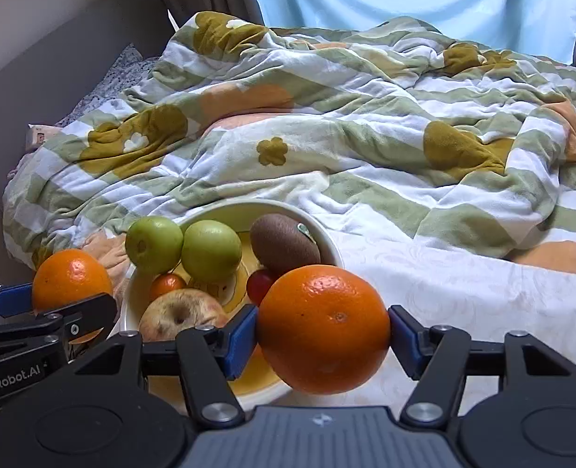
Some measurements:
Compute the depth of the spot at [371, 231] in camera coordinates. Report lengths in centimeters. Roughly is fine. 51 centimeters.
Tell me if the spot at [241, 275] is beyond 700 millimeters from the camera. no
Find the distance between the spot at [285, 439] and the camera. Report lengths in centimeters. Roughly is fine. Roughly 5 centimeters.
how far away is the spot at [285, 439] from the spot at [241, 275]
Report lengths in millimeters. Around 260 millimeters.
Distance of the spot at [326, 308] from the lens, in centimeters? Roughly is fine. It's about 12 centimeters away.
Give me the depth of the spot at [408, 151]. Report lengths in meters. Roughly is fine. I'd say 0.60 meters.
